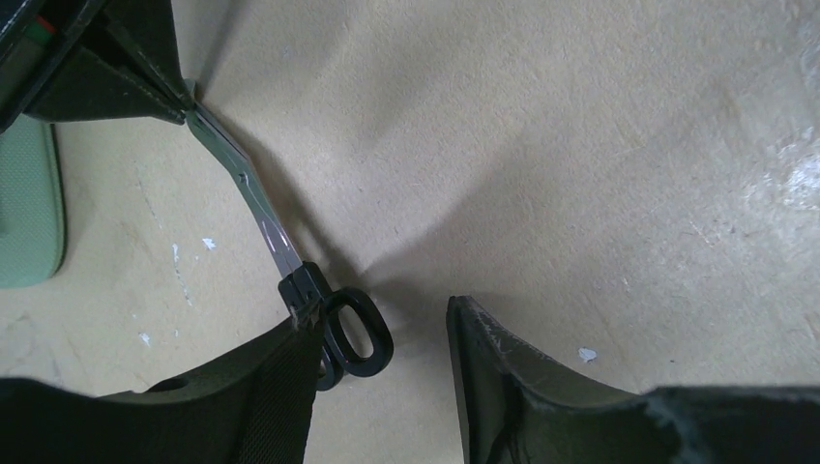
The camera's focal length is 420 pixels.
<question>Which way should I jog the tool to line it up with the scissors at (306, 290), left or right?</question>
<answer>left</answer>
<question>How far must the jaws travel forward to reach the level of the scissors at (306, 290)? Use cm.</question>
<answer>1.2</answer>
